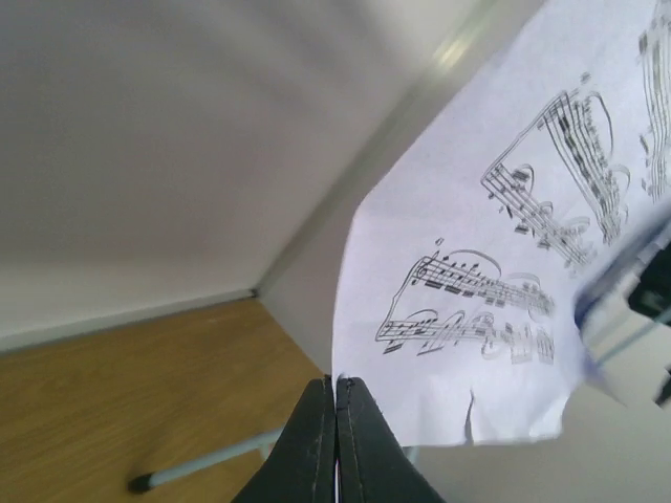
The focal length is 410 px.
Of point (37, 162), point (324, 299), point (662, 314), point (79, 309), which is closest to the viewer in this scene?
point (662, 314)

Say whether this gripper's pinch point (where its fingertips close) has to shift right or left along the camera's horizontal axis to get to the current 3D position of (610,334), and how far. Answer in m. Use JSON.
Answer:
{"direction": "right", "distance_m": 0.493}

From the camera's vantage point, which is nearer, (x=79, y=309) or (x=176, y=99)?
(x=176, y=99)

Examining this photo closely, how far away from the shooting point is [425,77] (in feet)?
2.725

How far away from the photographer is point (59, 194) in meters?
0.418

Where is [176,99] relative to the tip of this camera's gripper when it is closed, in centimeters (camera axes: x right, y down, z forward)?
(-17.1, -20.4, 34.6)

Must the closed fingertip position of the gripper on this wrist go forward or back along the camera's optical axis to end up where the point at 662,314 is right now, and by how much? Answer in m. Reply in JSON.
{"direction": "forward", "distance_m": 0.179}

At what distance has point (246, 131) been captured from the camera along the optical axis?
0.567 meters

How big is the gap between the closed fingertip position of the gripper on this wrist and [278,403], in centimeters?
67.6

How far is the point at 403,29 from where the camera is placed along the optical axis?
0.668m

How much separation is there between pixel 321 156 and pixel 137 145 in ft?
1.265

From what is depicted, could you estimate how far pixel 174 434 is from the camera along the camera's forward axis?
1.790 ft

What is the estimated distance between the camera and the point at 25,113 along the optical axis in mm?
340

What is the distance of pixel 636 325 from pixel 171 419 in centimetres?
77.3

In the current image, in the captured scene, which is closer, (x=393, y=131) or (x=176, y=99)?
(x=176, y=99)

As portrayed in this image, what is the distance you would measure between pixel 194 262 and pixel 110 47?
41.2cm

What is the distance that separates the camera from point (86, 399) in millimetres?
505

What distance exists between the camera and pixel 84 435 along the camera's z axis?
1.543ft

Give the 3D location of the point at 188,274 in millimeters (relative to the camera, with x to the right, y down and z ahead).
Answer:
(-256, 32, 720)

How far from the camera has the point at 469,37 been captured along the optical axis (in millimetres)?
798

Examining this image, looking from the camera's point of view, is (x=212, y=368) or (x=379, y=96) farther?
(x=379, y=96)

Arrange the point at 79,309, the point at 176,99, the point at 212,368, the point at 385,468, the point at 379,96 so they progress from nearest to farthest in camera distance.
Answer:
the point at 385,468 < the point at 176,99 < the point at 79,309 < the point at 212,368 < the point at 379,96

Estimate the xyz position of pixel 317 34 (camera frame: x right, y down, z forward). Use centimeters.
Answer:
(-2.2, -29.0, 53.4)

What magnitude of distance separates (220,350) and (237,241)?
0.201 meters

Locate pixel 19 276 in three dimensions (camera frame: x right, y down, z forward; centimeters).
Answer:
(-35.2, 2.3, 45.5)

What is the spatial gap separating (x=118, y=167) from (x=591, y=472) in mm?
920

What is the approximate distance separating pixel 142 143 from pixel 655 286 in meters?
0.487
